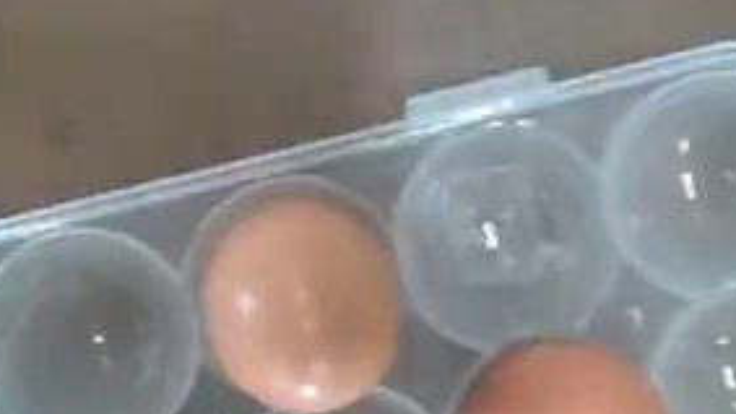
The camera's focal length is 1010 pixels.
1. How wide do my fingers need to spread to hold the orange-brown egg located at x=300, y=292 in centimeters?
4.0
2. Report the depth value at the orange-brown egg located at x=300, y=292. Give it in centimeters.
20.2
